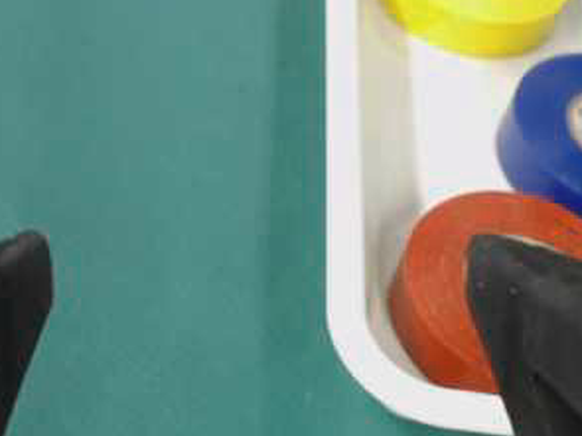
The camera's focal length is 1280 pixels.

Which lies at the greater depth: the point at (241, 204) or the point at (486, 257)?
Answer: Of the two, the point at (241, 204) and the point at (486, 257), the farther is the point at (241, 204).
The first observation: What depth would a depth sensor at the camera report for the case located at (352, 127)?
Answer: From where the picture was taken, the case located at (352, 127) is about 15 inches away.
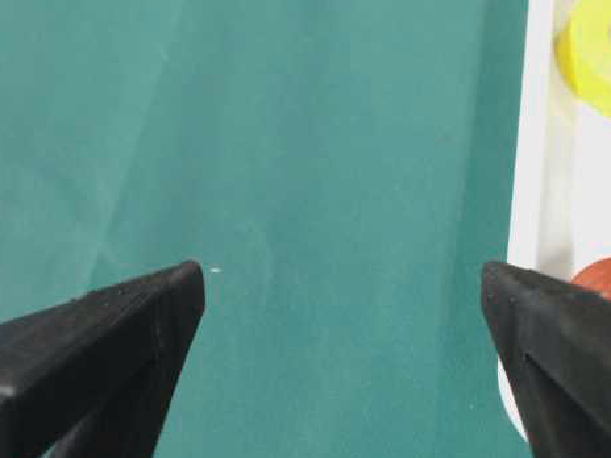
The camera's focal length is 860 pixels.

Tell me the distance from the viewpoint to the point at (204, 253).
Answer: In this image, the depth of the point at (204, 253) is roughly 13 inches.
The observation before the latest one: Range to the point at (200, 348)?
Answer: The depth of the point at (200, 348) is 15 inches.
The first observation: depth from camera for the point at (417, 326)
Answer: The point at (417, 326) is at a depth of 15 inches.
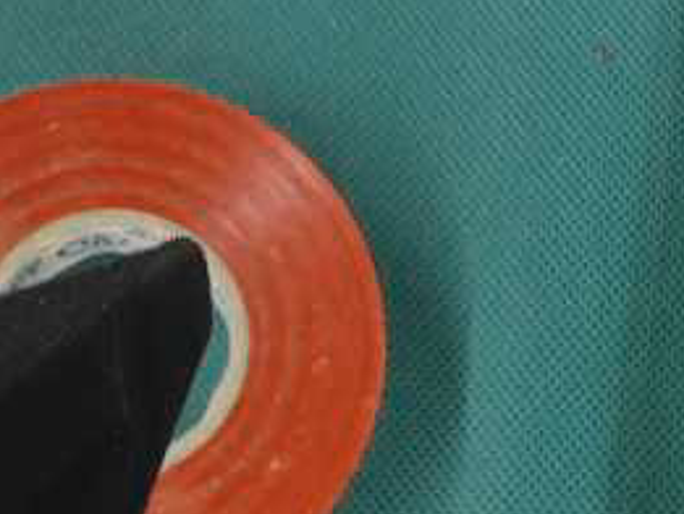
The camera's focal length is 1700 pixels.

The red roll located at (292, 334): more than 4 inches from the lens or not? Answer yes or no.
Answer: yes
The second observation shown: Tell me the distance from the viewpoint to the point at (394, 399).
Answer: The estimated depth of the point at (394, 399) from the camera is 13 inches.
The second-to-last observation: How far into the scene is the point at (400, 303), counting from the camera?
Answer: As far as I can tell, the point at (400, 303) is 14 inches from the camera.
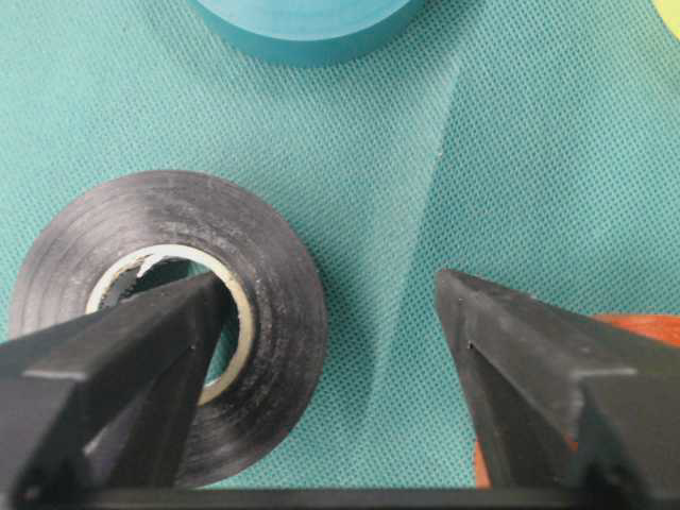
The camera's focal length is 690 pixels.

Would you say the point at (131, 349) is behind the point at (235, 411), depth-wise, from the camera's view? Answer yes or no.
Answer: no
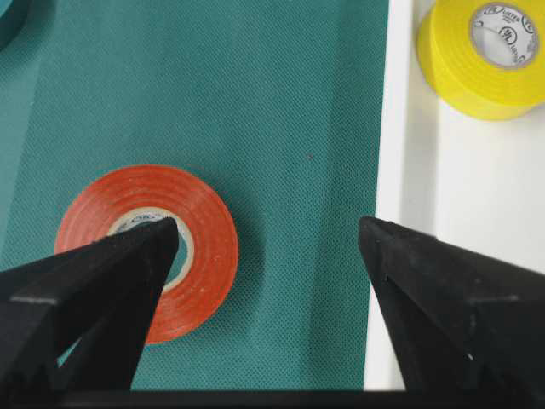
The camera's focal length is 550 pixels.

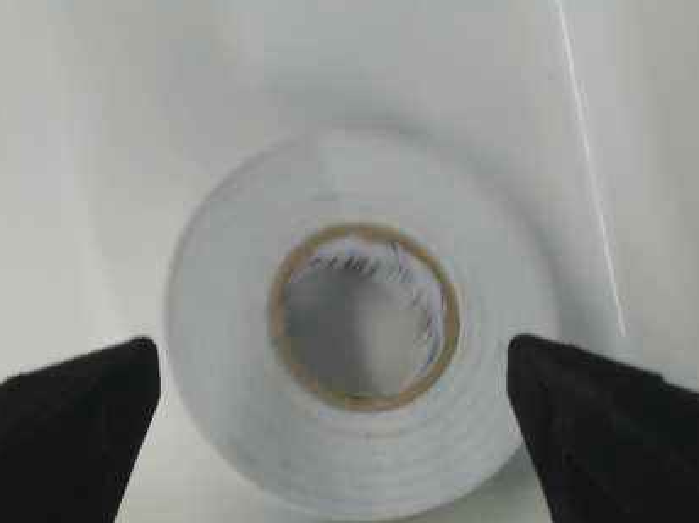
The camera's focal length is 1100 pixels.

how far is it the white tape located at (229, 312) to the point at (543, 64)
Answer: The distance separating the white tape located at (229, 312) and the point at (543, 64) is roughly 4 inches.
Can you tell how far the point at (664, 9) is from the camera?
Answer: Looking through the camera, the point at (664, 9) is about 9 inches away.
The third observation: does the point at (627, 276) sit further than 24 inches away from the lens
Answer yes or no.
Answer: no
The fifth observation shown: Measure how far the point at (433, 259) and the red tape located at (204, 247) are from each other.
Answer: Going straight from the point at (433, 259) to the red tape located at (204, 247) covers 5 inches.
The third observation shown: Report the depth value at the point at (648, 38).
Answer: Seen from the camera, the point at (648, 38) lies at a depth of 10 inches.
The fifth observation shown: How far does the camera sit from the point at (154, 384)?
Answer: The point at (154, 384) appears at a camera distance of 9 inches.
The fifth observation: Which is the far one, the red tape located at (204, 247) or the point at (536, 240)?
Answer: Given the red tape located at (204, 247) and the point at (536, 240), the farther one from the lens is the point at (536, 240).
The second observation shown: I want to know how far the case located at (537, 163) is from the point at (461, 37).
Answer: The point at (461, 37) lies at a distance from the case located at (537, 163) of about 4 inches.
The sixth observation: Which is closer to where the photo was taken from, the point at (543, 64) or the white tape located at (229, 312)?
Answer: In the comparison between the point at (543, 64) and the white tape located at (229, 312), the closer to the camera is the white tape located at (229, 312).
